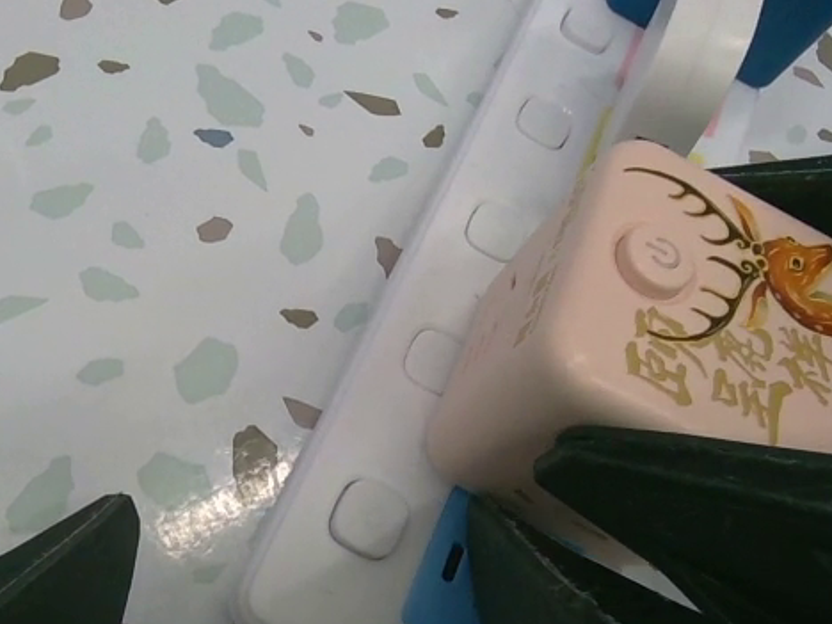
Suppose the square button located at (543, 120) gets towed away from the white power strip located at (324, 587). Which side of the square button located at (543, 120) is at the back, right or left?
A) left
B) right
A) left
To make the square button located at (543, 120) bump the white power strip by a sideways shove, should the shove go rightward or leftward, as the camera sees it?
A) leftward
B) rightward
A) leftward
